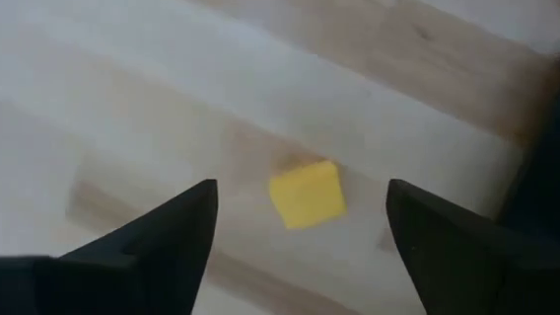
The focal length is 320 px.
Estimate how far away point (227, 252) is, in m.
0.166
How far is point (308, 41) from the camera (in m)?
0.155
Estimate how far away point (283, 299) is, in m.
0.169
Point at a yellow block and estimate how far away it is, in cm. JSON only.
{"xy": [306, 195], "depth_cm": 15.8}
